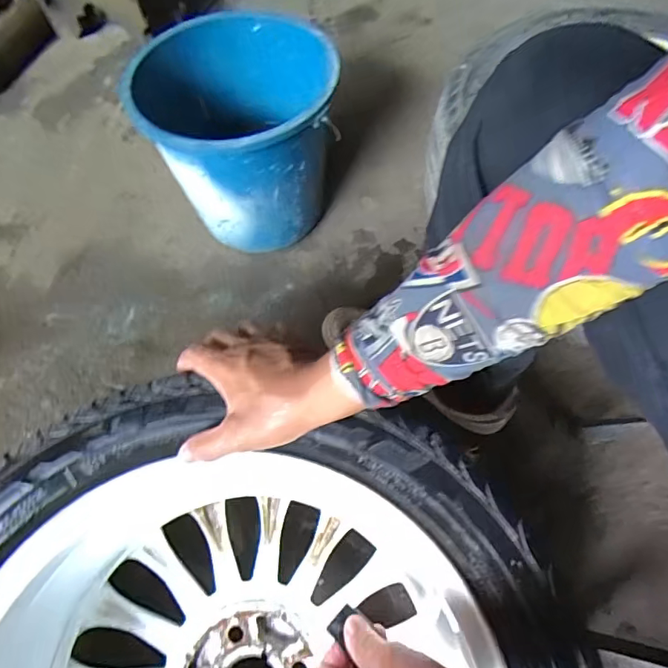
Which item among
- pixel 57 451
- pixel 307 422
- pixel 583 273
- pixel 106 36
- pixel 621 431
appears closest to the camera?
pixel 583 273

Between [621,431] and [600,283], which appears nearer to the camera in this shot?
[600,283]

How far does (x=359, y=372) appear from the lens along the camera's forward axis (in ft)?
1.005

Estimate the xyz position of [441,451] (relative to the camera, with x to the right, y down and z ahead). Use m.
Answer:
(0.088, 0.095, 0.386)

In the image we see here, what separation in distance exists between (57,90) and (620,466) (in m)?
1.453

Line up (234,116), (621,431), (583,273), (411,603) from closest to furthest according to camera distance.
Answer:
(583,273), (411,603), (621,431), (234,116)

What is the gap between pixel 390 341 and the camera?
0.952 feet

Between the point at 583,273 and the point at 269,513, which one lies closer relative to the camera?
the point at 583,273

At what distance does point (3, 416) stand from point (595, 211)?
31.62 inches

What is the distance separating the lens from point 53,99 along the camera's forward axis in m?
1.202

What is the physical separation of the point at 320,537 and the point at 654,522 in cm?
44.9

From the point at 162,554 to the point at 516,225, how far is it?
0.503 metres

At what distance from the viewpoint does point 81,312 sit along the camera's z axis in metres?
0.797

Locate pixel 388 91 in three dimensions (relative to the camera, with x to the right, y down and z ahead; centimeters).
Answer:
(12.4, -55.2, 106.4)

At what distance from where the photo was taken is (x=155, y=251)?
0.850 meters

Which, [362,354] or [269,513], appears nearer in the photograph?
[362,354]

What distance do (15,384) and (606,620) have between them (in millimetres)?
875

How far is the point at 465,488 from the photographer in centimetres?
37.7

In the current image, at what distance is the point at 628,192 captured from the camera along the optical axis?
202 mm

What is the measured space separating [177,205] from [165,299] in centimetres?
20.1

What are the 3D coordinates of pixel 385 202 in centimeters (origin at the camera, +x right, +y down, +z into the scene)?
(9.7, -24.6, 87.6)

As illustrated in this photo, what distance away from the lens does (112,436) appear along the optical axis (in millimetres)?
390

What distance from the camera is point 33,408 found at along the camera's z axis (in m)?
0.717
